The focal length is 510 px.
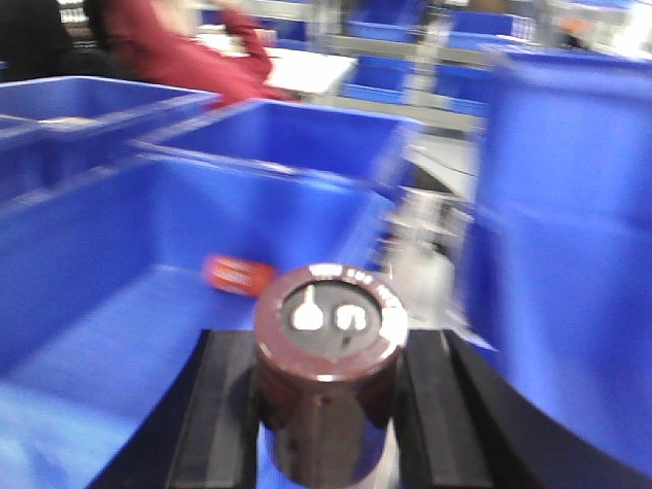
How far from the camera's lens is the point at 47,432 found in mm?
258

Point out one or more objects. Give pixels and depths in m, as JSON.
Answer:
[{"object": "dark brown cylindrical capacitor", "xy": [328, 389], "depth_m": 0.089}, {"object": "small red cylinder", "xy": [239, 274], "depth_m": 0.629}, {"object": "blue bin", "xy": [90, 267], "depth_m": 0.552}]

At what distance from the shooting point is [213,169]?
62.2 cm

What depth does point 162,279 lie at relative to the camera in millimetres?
659

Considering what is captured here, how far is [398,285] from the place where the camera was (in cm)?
71.1

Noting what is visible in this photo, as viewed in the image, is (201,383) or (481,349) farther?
(481,349)

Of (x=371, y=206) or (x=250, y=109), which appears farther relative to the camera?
(x=250, y=109)

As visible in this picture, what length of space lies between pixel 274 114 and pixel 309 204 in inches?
18.21

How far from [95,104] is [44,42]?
1.168 feet

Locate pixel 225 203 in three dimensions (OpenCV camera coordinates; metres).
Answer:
(-0.127, -0.052, 0.639)

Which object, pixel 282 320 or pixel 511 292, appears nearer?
pixel 282 320

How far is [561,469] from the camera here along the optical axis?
69 millimetres

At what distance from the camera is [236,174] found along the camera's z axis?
62.0cm

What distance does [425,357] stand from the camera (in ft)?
0.33

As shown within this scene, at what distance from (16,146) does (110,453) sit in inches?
18.64

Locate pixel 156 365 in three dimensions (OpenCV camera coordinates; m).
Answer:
(-0.173, 0.124, 0.528)

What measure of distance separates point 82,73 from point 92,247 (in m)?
0.79

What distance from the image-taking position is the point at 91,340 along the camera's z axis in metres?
0.55
